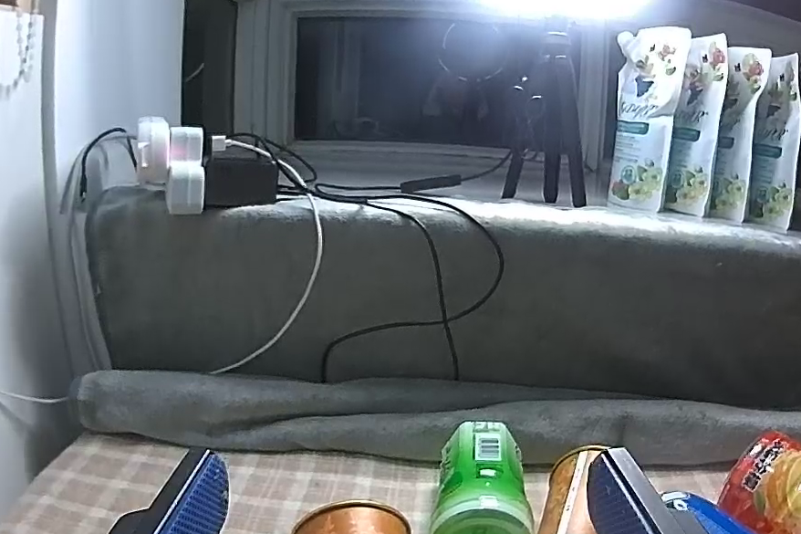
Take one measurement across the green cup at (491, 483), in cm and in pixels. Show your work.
Real span ≈ 5.7 cm
Endpoints: (437, 492), (524, 479)
Apparent span = √((524 - 437)² + (492 - 479)²) = 88 px
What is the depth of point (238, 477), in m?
0.420
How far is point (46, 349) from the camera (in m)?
0.476
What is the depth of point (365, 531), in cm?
28.8
